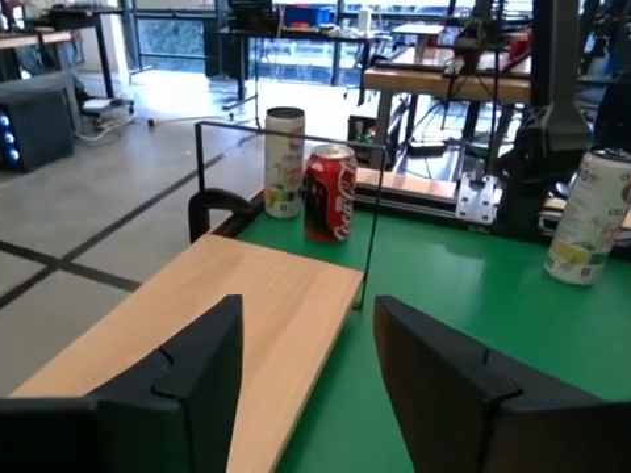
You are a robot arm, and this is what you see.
1. Would it be a mistake to describe the red Coca-Cola can at (331, 164) as being to the right of the white can at (611, 176) in this photo?
Yes.
2. Which side of the image has the white can at (611, 176) in it, left or right?
Right.
